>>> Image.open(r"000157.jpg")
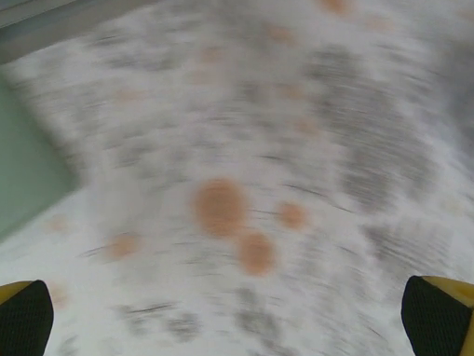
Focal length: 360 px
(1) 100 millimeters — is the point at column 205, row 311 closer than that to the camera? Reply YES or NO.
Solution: NO
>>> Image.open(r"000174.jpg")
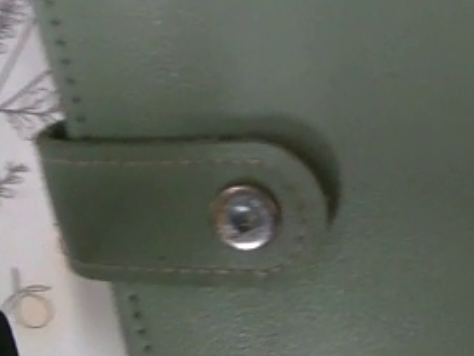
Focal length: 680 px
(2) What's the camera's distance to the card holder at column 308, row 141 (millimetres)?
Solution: around 97 millimeters
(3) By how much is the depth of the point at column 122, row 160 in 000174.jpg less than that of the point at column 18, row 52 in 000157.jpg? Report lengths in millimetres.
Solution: 104 millimeters
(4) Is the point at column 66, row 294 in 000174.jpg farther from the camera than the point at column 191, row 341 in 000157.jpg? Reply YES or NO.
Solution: NO
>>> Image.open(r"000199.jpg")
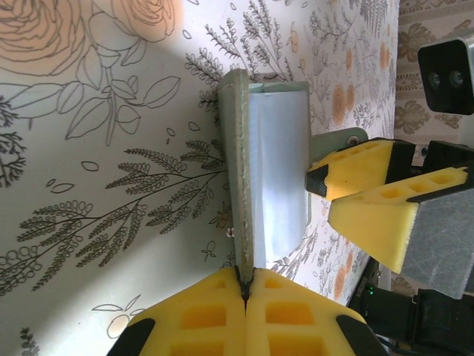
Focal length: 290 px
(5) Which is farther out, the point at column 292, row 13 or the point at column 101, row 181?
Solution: the point at column 292, row 13
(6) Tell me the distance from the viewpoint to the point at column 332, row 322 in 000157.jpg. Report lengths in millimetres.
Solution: around 271 millimeters
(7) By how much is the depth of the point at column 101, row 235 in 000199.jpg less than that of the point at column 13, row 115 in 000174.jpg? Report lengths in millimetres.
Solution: 29 millimeters
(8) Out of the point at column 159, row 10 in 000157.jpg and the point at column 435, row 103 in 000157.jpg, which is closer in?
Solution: the point at column 159, row 10 in 000157.jpg
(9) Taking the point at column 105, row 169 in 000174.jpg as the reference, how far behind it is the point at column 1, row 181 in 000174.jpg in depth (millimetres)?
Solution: around 25 millimeters
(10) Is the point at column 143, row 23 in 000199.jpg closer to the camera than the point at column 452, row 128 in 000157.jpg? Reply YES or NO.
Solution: YES
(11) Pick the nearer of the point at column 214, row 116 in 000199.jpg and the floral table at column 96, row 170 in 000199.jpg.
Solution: the floral table at column 96, row 170 in 000199.jpg
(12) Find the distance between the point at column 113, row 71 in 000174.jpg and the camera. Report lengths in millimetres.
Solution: around 101 millimeters
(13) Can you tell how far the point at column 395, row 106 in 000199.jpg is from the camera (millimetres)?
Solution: around 597 millimeters
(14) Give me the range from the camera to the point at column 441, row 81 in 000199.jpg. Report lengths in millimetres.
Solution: around 168 millimeters
